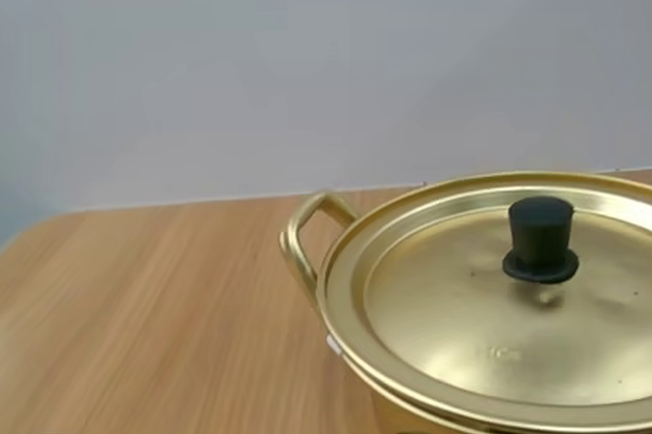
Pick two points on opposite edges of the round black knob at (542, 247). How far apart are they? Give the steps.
Physical size ≈ 3.2 cm
Edges: (538, 283), (548, 196)
Size in pixels = √((548 - 538)² + (283 - 196)²) = 88 px
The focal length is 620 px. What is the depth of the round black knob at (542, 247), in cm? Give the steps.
Depth = focal length · physical size / size in pixels = 620 · 3.2 / 88 = 22.5 cm
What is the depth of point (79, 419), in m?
0.313
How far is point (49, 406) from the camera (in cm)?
32.4
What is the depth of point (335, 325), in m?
0.232
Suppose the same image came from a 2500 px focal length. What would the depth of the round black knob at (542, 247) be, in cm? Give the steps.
Depth = focal length · physical size / size in pixels = 2500 · 3.2 / 88 = 90.9 cm
